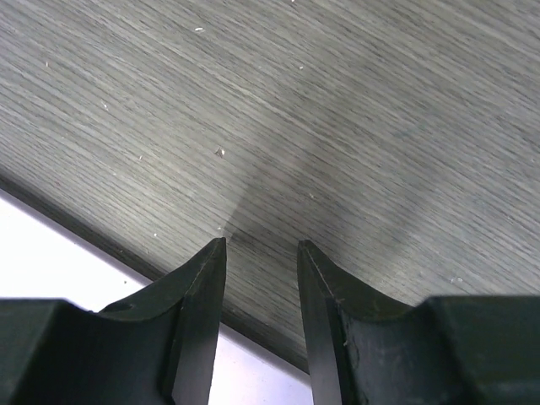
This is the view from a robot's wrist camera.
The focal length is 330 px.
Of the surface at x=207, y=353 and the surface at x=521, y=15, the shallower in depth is the surface at x=207, y=353.
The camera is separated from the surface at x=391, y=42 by 5 inches.
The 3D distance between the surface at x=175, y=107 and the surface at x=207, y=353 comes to 4 inches.
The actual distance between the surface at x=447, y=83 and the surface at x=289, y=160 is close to 3 inches.
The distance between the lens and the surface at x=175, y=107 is 6 inches.
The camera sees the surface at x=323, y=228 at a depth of 6 inches.
